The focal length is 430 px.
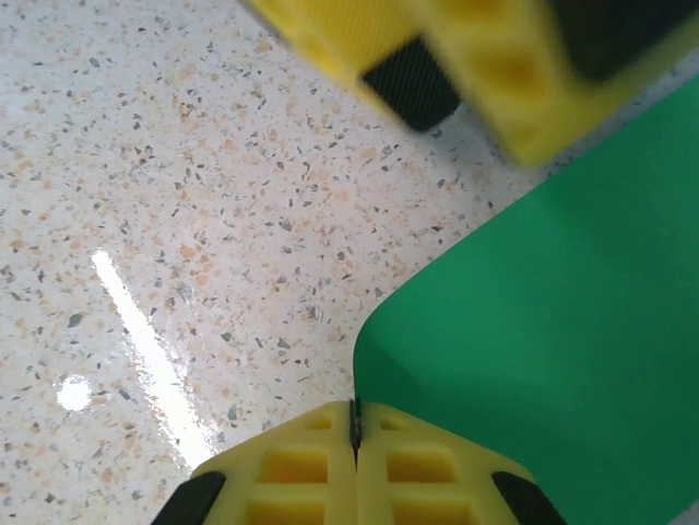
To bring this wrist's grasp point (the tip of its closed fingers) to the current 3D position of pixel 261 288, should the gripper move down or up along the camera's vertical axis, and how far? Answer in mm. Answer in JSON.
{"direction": "up", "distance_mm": 28}

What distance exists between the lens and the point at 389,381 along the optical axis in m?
0.124

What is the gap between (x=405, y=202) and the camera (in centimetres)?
14.0

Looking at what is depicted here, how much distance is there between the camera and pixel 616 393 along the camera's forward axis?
0.119m

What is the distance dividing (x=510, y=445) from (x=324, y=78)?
0.427ft

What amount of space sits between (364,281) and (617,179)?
0.084 m

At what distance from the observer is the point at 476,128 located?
0.144 meters

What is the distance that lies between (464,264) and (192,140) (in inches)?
3.88

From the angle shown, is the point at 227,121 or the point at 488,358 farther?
the point at 227,121

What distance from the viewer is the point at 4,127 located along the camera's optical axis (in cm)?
14.6

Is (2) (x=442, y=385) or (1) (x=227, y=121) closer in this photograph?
(2) (x=442, y=385)

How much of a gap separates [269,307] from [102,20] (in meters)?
0.121

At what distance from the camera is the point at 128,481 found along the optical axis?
0.416 feet

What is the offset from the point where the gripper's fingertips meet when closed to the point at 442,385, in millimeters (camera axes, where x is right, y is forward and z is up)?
(25, 29, 1)

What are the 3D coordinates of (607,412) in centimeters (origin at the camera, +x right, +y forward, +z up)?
(7.2, 11.8, -4.1)

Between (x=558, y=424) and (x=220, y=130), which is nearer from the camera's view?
(x=558, y=424)

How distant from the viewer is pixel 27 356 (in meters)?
0.133

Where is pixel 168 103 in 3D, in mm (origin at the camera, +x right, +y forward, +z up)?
(-63, 147, 56)

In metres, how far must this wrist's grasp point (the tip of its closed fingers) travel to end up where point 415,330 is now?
0.040

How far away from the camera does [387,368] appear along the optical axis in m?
0.125

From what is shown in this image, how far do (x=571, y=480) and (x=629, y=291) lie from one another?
0.056m

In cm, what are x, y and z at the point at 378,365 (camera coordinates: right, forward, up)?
(0.8, 12.5, -2.9)

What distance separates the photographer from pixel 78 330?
0.134m

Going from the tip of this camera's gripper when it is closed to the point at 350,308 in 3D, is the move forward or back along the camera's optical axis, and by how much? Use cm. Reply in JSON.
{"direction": "forward", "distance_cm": 4.2}
